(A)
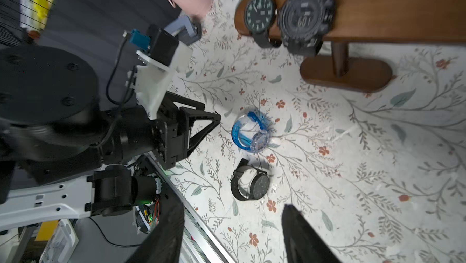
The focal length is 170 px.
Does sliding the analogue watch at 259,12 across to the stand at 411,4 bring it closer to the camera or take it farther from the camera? closer
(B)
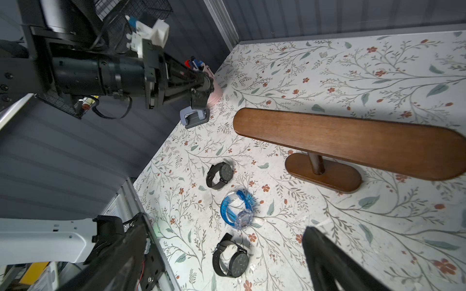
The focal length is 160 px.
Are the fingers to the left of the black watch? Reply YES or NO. NO.
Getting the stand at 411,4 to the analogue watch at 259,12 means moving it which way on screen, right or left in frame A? left
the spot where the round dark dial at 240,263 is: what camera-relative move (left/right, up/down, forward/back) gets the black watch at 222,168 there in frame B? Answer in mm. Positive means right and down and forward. 35, 148, -101
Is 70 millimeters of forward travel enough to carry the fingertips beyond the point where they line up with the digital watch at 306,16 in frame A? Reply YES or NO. NO.
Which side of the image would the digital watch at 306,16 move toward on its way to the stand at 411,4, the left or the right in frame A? right
